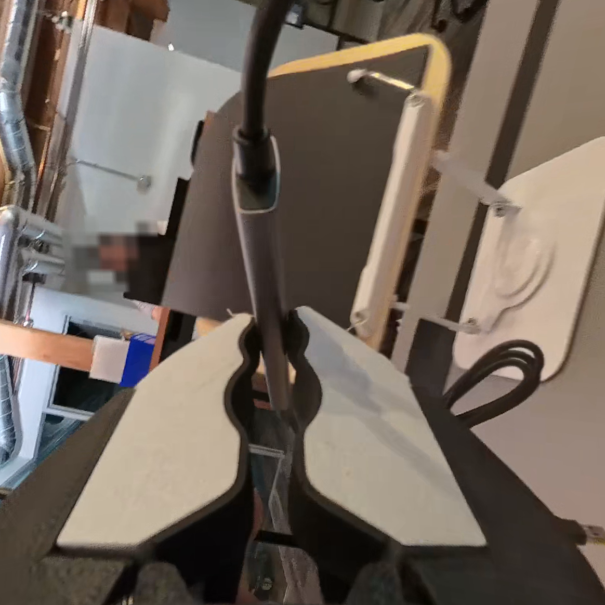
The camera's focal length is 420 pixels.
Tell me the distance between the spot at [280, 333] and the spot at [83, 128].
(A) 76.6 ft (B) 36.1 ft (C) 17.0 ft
C

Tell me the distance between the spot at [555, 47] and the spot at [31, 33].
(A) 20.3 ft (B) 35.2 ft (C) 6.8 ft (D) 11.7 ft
D

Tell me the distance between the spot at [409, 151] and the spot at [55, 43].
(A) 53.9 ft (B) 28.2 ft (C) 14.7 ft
C

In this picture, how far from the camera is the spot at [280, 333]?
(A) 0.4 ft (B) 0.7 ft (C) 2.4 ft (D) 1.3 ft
A

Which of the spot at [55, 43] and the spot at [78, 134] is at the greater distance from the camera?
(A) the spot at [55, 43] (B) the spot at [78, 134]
B

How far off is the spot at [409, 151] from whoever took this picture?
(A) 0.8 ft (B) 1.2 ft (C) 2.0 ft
B

